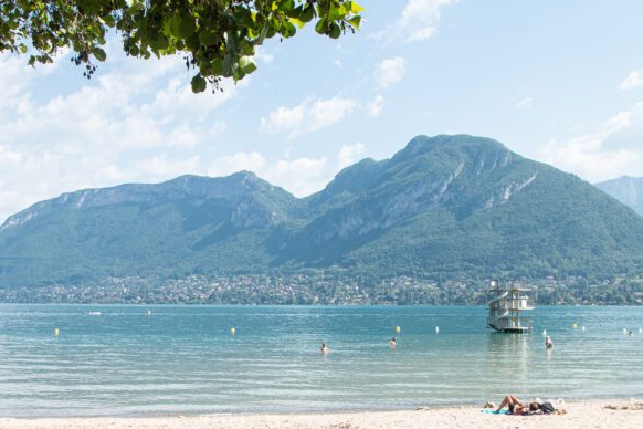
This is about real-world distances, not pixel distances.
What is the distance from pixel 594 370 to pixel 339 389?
1995cm

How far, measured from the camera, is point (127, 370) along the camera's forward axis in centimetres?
4177

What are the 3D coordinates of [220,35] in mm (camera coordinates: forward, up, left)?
(3978, 1032, 597)

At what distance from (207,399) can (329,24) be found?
2776cm

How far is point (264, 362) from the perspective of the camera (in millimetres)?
48628

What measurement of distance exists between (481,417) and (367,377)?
1778 cm

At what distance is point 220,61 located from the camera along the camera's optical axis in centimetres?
395

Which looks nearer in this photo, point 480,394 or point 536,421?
point 536,421

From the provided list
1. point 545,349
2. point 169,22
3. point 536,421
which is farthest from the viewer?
point 545,349

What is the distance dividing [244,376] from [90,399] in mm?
11598

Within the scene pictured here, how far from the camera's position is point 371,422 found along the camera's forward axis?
20.8 meters

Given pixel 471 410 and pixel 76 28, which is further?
pixel 471 410

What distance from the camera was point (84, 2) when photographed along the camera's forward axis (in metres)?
4.53

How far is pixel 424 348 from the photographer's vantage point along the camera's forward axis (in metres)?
62.1

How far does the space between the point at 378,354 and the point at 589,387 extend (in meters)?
21.6

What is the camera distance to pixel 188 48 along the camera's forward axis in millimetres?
4185

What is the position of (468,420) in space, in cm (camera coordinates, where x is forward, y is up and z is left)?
(2112, -638, -450)

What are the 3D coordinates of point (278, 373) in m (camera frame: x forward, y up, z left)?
(41.43, -9.87, 2.68)

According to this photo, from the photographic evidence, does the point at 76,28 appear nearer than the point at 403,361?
Yes

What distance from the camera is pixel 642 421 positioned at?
65.3ft

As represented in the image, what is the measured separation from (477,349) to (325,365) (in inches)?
808

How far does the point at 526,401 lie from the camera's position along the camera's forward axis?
2914cm

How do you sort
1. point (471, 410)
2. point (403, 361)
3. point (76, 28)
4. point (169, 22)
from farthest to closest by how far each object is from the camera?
point (403, 361)
point (471, 410)
point (76, 28)
point (169, 22)
